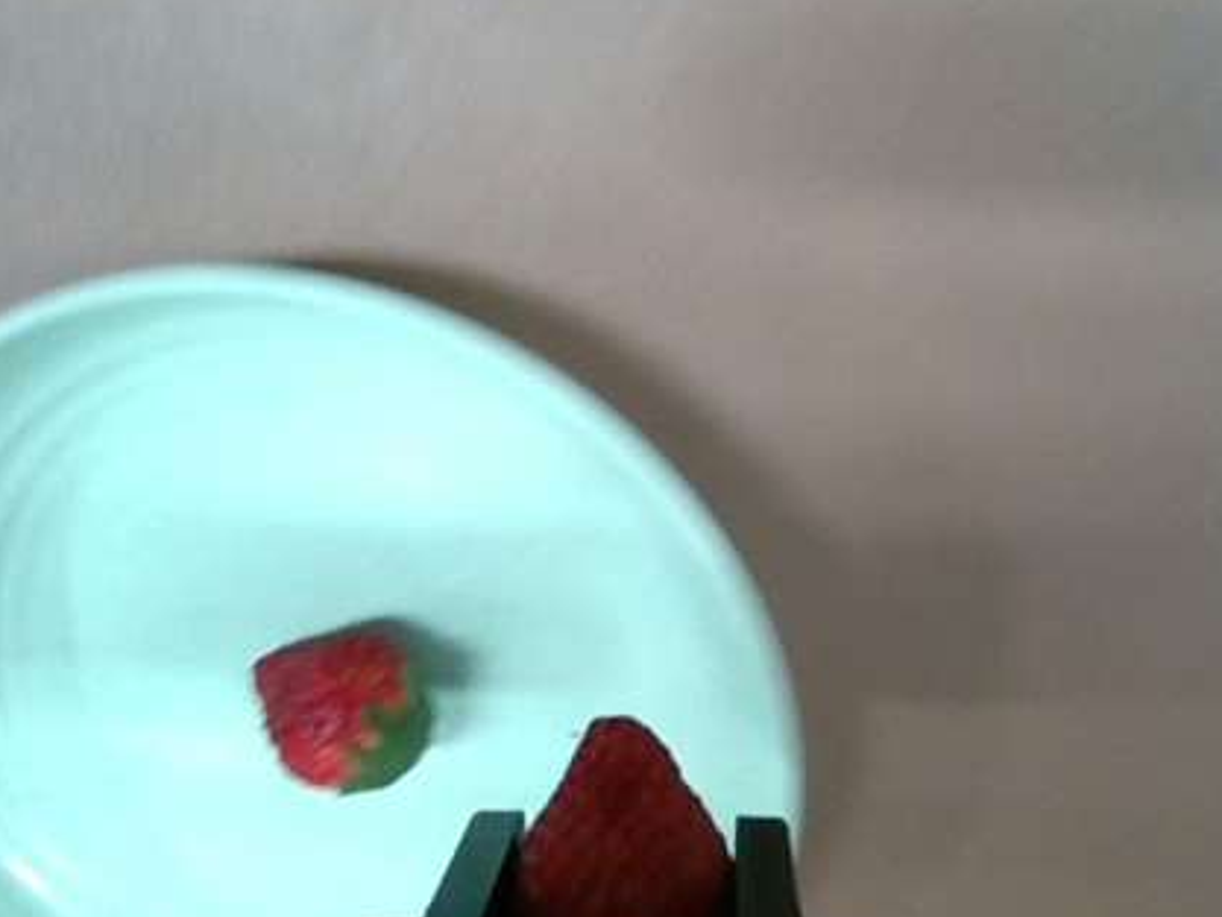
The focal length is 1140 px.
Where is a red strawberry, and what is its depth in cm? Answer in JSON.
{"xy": [625, 874], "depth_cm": 14.0}
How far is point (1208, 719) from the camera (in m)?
0.232
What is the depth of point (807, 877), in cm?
25.4
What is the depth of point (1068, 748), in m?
0.237
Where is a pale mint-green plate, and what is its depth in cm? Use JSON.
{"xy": [171, 473], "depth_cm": 22.7}
